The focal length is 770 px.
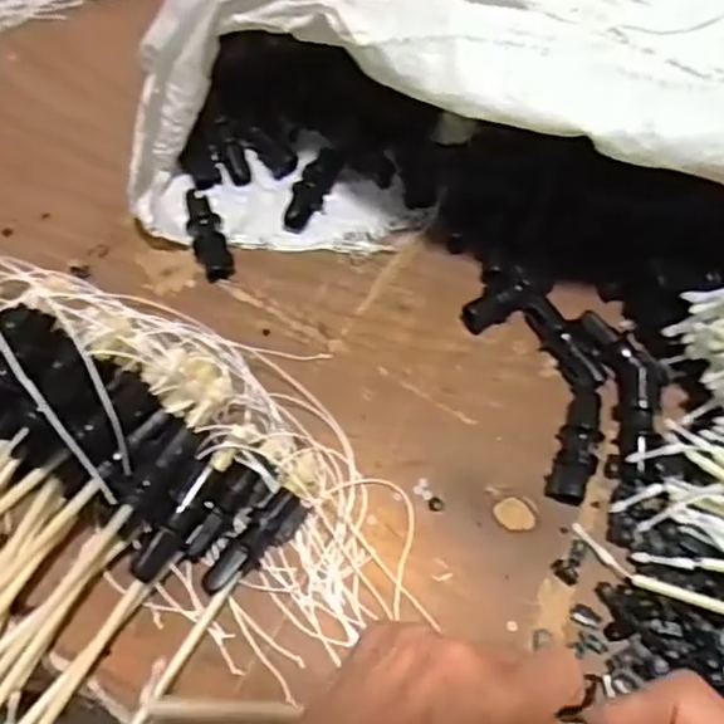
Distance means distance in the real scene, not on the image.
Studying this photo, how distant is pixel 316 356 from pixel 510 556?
170mm

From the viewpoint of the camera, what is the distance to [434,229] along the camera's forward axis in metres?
0.535

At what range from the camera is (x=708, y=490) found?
420 mm

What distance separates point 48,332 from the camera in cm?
38.0

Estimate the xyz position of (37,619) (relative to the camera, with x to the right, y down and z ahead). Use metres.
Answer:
(-0.162, 0.128, 0.383)

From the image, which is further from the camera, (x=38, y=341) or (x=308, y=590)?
(x=308, y=590)

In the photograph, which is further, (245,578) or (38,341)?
(245,578)

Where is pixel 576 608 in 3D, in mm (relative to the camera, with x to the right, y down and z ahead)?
(115, 133, 413)

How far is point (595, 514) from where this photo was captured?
0.441 meters

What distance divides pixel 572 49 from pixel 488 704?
0.988 feet

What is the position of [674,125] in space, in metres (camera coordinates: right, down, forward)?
(0.147, -0.111, 0.361)

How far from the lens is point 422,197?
0.537 m

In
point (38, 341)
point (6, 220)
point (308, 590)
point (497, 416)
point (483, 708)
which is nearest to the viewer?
point (483, 708)

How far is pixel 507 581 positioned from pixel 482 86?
262 millimetres

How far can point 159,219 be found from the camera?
1.682ft

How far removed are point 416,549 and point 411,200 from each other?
0.243 meters

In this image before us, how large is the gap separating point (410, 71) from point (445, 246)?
0.154 metres

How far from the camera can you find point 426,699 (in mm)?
259

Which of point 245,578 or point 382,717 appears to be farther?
point 245,578

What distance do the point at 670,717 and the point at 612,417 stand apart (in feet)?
0.742

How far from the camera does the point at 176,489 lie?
0.397m

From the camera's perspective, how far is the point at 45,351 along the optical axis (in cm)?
37.8

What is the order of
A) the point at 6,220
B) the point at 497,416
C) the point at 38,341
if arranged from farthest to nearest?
the point at 6,220
the point at 497,416
the point at 38,341
